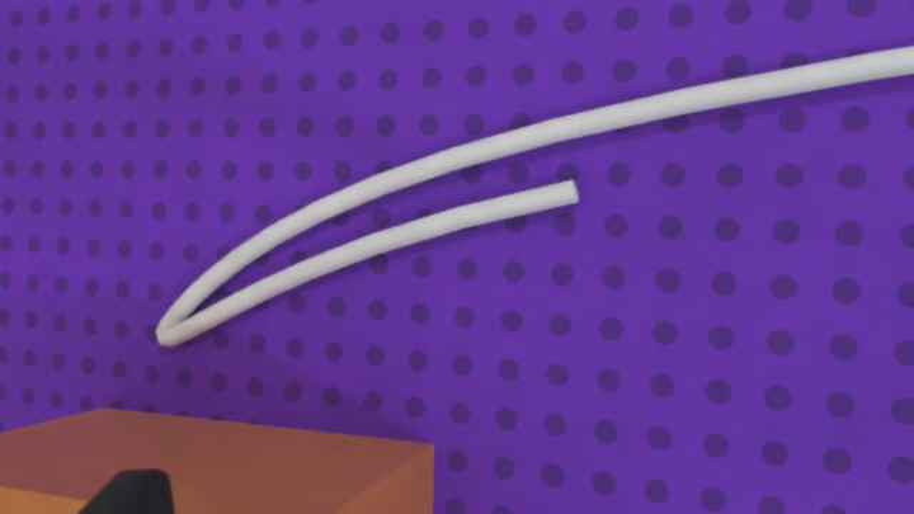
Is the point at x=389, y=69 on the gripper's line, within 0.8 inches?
No.
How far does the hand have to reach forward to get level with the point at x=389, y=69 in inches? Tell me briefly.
Something like 6 inches.
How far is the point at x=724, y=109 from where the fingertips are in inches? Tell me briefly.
Roughly 5 inches.
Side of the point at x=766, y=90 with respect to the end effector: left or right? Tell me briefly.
Easy: right.
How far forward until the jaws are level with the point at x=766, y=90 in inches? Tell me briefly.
Something like 4 inches.
